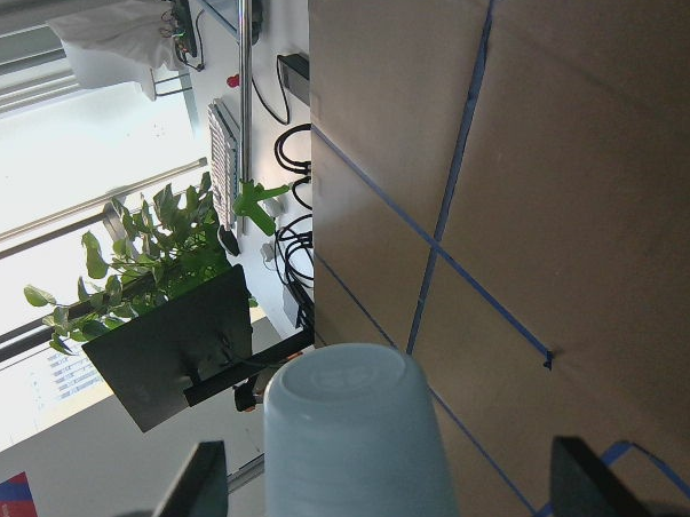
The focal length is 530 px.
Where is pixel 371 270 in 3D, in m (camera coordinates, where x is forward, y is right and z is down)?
(0.699, 0.035, 0.016)

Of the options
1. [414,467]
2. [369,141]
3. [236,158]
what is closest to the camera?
[414,467]

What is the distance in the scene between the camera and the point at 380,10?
460mm

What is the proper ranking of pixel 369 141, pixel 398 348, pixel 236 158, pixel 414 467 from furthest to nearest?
pixel 236 158 > pixel 398 348 > pixel 369 141 > pixel 414 467

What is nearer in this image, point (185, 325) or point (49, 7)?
point (49, 7)

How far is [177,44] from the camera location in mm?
1172

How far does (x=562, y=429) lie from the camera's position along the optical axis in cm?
49.7

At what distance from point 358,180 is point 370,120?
0.091 m

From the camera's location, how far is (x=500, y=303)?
49.5 cm

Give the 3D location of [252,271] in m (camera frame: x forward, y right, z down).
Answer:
(1.575, -0.274, 0.039)

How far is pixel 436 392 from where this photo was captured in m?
0.692

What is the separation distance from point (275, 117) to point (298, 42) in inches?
7.83

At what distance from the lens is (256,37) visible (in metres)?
0.847

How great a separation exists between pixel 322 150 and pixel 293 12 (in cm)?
21.9

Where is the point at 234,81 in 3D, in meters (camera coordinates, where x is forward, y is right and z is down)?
(0.975, -0.203, -0.324)

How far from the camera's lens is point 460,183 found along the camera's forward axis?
1.542 feet

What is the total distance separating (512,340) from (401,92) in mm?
254

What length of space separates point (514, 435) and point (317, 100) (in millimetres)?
436

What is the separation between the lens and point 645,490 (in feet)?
1.432

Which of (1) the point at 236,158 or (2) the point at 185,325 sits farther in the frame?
(1) the point at 236,158

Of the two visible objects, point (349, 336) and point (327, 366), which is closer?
point (327, 366)

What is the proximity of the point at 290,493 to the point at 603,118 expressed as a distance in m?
0.285

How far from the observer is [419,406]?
0.175 metres
